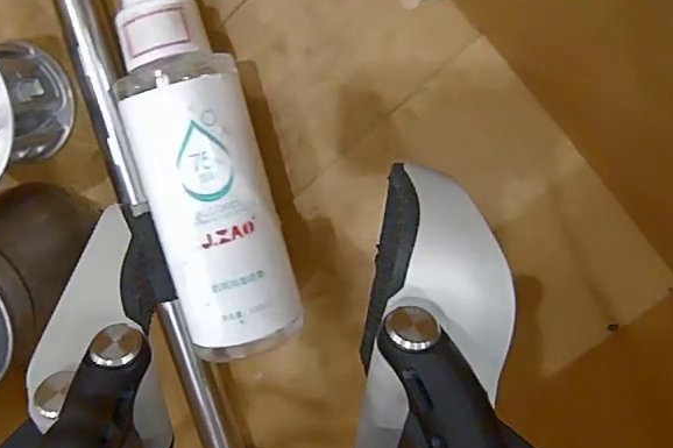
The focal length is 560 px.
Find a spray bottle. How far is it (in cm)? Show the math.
Position in the image: (182, 104)
Endpoints: (133, 154), (249, 122)
Apparent size = sqrt((249 - 133)^2 + (154 - 122)^2) = 120 px
True size: about 3.6 cm
Depth = focal length * true size / apparent size = 560 * 3.6 / 120 = 16.8 cm
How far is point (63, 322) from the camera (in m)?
0.096
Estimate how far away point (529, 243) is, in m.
0.200
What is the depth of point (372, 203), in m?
0.203
